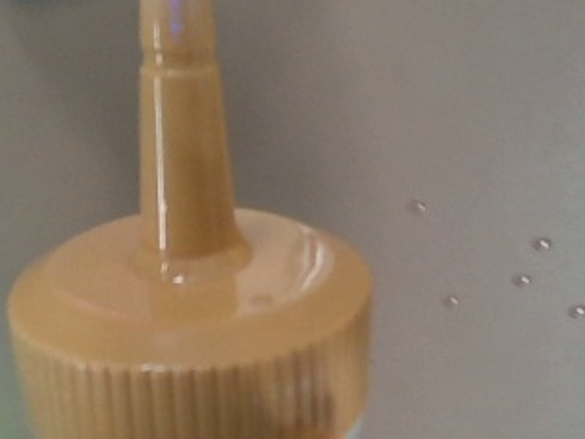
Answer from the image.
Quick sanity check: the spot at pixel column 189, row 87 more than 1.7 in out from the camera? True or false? True
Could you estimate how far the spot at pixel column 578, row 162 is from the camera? 14.4 in
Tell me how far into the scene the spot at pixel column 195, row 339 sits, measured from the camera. 3.6 in
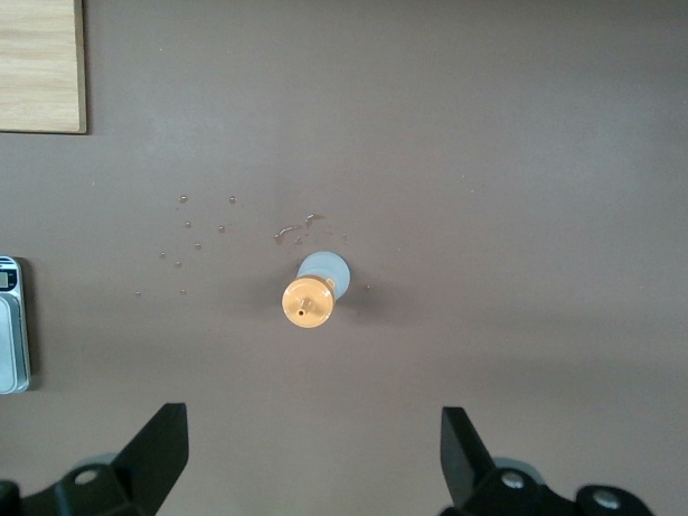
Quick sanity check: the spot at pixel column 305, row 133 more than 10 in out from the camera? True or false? True
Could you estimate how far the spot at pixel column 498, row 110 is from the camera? 22.1 in
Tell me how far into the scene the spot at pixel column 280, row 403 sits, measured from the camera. 25.0 in
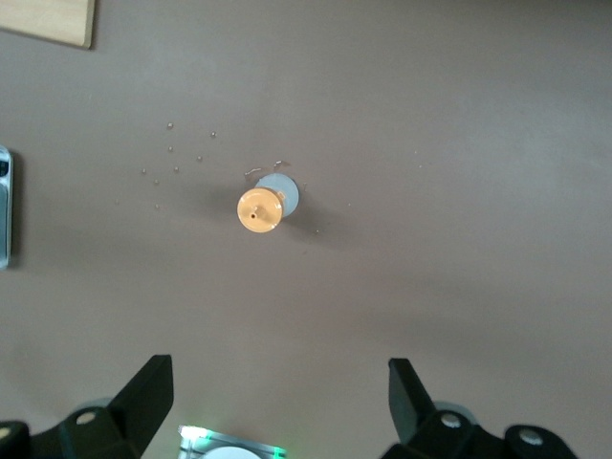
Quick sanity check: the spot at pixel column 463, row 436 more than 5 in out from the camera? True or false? False
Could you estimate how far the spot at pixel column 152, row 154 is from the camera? 23.1 in
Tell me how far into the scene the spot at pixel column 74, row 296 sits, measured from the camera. 25.3 in
